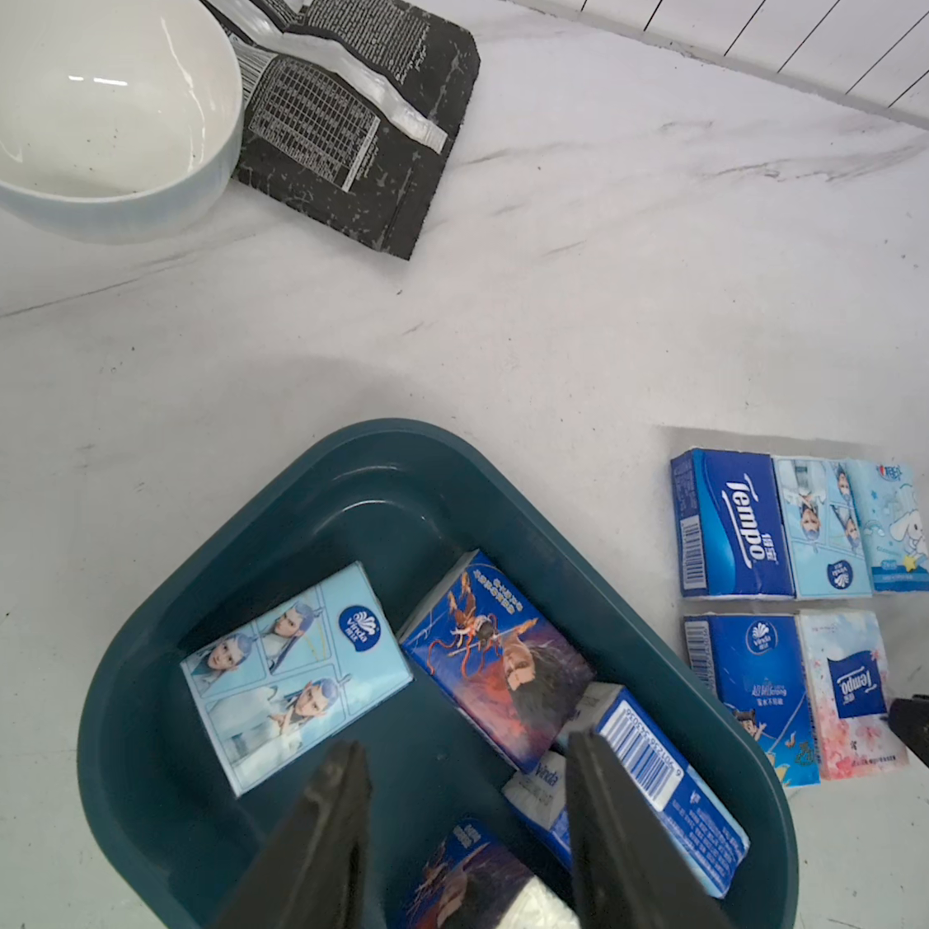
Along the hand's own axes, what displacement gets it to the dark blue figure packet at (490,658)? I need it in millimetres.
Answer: Measured from the fingertips in gripper coordinates, the dark blue figure packet at (490,658) lies 15 millimetres right, 89 millimetres down and 104 millimetres forward.
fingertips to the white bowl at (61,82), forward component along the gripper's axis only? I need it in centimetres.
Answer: 23.2 centimetres ahead.
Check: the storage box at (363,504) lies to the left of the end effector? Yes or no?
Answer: yes
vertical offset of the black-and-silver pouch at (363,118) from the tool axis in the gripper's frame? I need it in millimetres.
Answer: For the arm to point straight at the black-and-silver pouch at (363,118), its up/down shift in the gripper frame is 99 millimetres up.
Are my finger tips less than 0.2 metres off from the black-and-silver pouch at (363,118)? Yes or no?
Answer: no
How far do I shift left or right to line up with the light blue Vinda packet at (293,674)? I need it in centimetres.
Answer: For the light blue Vinda packet at (293,674): 5.9 centimetres left.
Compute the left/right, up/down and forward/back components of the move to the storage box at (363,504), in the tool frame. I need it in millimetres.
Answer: In gripper coordinates, the offset from the fingertips to the storage box at (363,504) is 41 millimetres left, 53 millimetres down and 157 millimetres forward.
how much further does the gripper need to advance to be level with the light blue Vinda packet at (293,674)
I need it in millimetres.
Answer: Around 86 millimetres to go.
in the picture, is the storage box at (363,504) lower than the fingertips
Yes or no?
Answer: No.
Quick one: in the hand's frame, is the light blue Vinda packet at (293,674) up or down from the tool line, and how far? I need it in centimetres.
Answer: The TCP, moving up or down in gripper coordinates to center on the light blue Vinda packet at (293,674), needs to go 7.8 centimetres down.
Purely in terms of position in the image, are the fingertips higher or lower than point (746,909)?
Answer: In the image, the fingertips appear higher than point (746,909).
